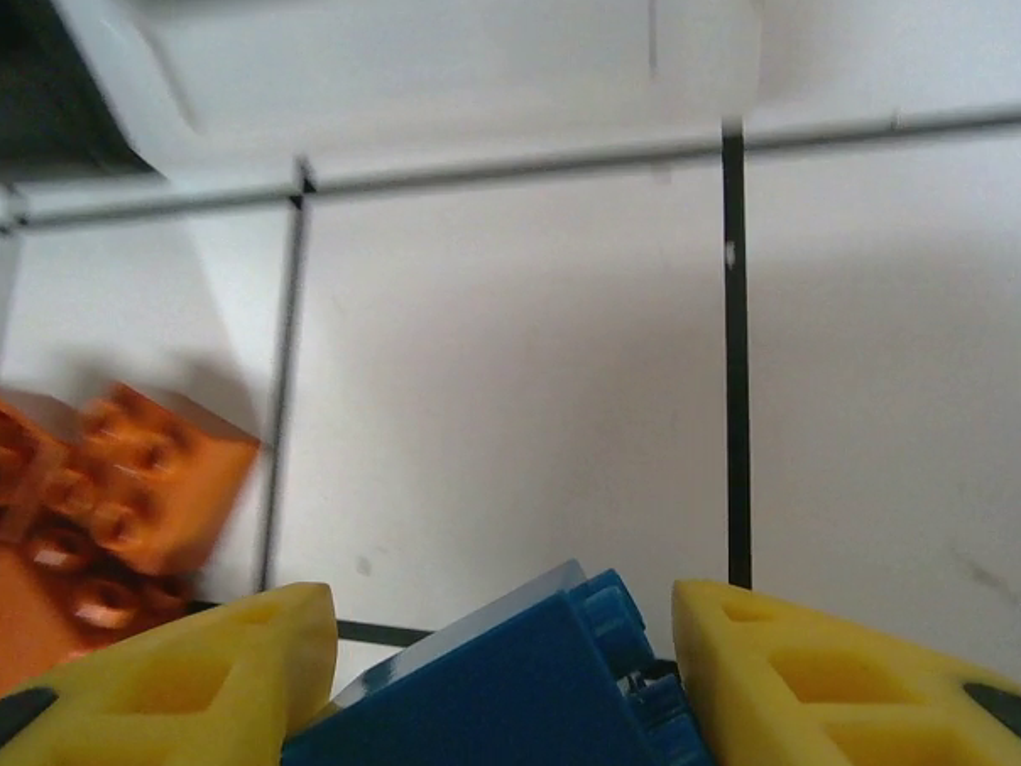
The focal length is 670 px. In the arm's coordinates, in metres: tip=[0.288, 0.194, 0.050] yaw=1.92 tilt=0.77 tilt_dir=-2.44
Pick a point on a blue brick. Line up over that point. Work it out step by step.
Blue brick: at (519, 704)
Where the gripper would land: (499, 618)
Error right in the picture: about 0.008 m
Error up in the picture: about -0.007 m
Picture right, in the arm's axes = (cos(yaw), sin(yaw)) = (cos(1.92), sin(1.92)) = (-0.342, 0.940)
Picture up, in the arm's axes = (-sin(yaw), cos(yaw)) = (-0.940, -0.342)
Move = error right * picture right + error up * picture up = 0.008 * (-0.342, 0.940) + (-0.007) * (-0.940, -0.342) = (0.004, 0.010) m
Goal = tip + move = (0.288, 0.194) + (0.004, 0.010) = (0.292, 0.204) m
Distance to move = sqrt(0.004^2 + 0.010^2) = 0.011 m
Already lined up (within 0.02 m)? 0.011 < 0.02, so yes
